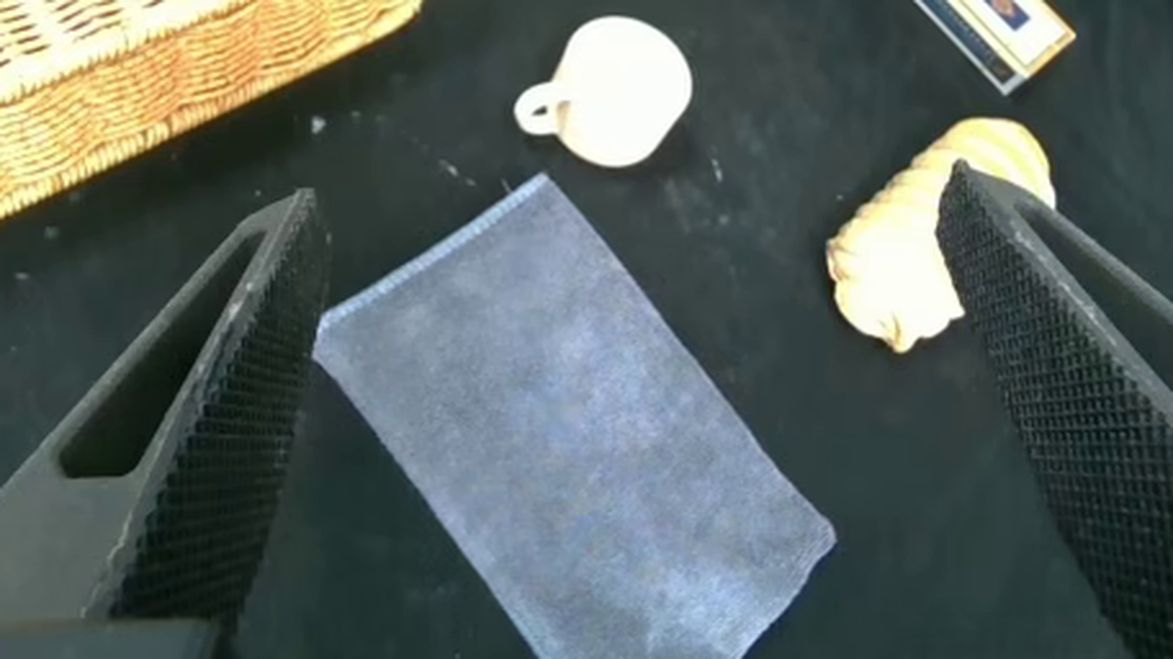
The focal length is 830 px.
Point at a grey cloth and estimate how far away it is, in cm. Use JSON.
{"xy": [641, 536], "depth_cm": 28.7}
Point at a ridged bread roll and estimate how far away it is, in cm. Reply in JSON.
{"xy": [886, 266], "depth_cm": 35.3}
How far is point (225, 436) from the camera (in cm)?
8.5
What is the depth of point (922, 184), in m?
0.378
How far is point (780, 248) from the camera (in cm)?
37.2
